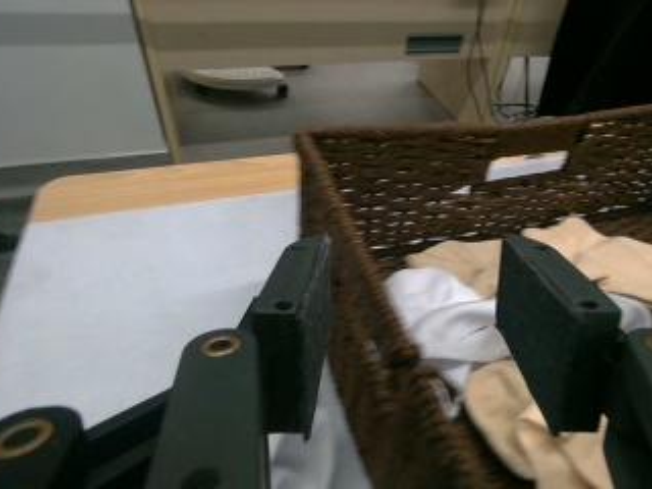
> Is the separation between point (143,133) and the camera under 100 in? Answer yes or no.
Yes.
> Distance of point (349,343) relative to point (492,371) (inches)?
Approx. 4.0 in.
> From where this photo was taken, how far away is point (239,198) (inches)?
Approx. 16.7 in.
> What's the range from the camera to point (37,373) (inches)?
Approx. 11.3 in.
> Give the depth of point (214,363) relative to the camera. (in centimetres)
Approx. 6.4 cm.
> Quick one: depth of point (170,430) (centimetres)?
Approx. 5.3 cm.
